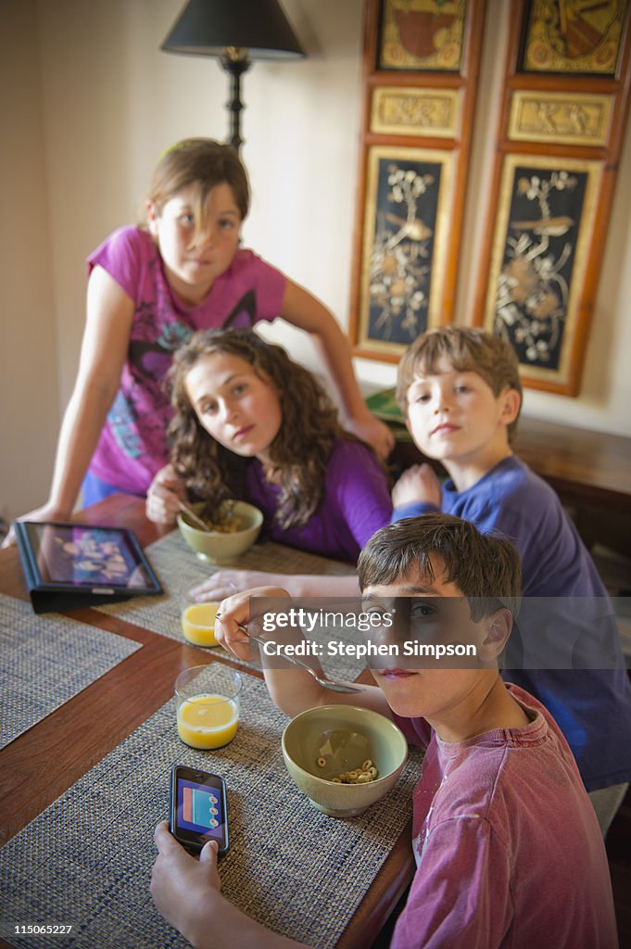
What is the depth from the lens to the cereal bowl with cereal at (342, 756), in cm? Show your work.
Edges: (282, 754), (408, 754)
Actual span across the view ~ 17.1 cm
Span in pixels = 408 - 282 = 126 px
Focal length ~ 810 px
Distance from the camera = focal length * actual span / span in pixels = 810 * 17.1 / 126 = 109.9 cm
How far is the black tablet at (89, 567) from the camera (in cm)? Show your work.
Edges: (22, 568), (152, 568)
Actual span across the view ~ 24.5 cm
Span in pixels = 152 - 22 = 130 px
Distance from the camera = focal length * actual span / span in pixels = 810 * 24.5 / 130 = 152.7 cm
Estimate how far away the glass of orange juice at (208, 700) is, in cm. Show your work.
Edges: (213, 662), (212, 750)
Actual span across the view ~ 12.5 cm
Span in pixels = sqrt((213 - 212)**2 + (750 - 662)**2) = 88 px
Distance from the camera = focal length * actual span / span in pixels = 810 * 12.5 / 88 = 115.1 cm
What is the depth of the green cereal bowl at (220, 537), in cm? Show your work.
Edges: (177, 524), (263, 524)
Actual span across the view ~ 16.8 cm
Span in pixels = 263 - 177 = 86 px
Distance from the camera = focal length * actual span / span in pixels = 810 * 16.8 / 86 = 158.2 cm
